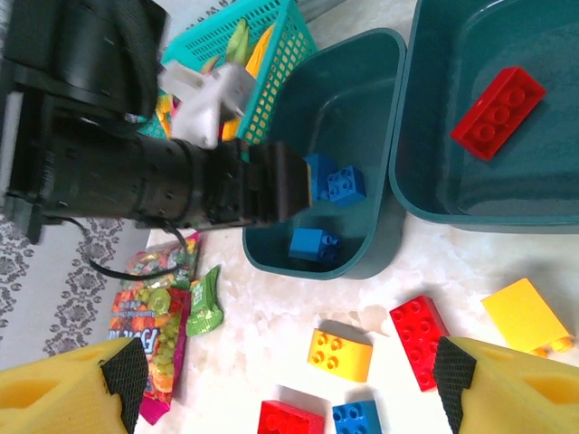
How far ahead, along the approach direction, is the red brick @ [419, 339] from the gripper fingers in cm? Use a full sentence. The along-axis distance from the fingertips to the red brick @ [419, 339] works out to 13.3 centimeters.
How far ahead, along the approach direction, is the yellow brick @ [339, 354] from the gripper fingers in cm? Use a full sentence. The along-axis distance from the fingertips to the yellow brick @ [339, 354] works out to 16.0 centimeters.
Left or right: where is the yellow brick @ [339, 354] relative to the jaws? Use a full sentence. The yellow brick @ [339, 354] lies to the gripper's right.
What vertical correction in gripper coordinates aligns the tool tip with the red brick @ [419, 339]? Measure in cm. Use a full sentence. The gripper's vertical error to the red brick @ [419, 339], expressed in its own frame, is 12.4 centimeters down.
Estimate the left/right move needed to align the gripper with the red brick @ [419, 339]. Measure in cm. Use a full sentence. To be in line with the red brick @ [419, 339], the fingertips should slide 9.8 centimeters right.
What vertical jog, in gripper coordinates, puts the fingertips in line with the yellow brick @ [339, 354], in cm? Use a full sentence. The up/down offset of the yellow brick @ [339, 354] from the tool axis, in gripper coordinates, is 16.8 centimeters down.
